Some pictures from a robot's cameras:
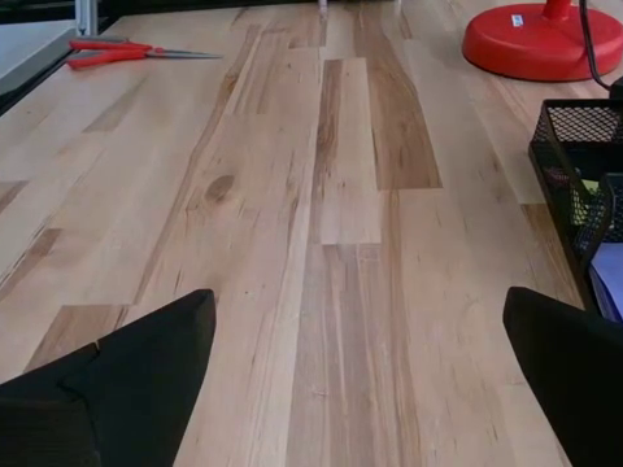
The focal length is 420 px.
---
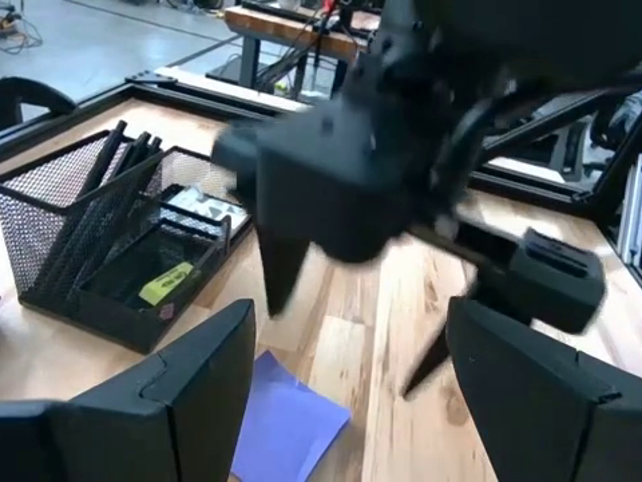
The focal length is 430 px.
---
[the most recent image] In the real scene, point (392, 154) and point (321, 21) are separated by 169.1 cm, point to point.
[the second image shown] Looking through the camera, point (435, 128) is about 15.5 cm away.
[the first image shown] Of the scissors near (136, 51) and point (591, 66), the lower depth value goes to point (591, 66).
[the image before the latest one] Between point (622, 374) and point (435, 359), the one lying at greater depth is point (435, 359).
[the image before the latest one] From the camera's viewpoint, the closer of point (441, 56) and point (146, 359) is point (146, 359).
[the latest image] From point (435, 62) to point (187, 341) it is 12.4 cm.
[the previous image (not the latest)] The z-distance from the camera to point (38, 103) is 42.8 cm.
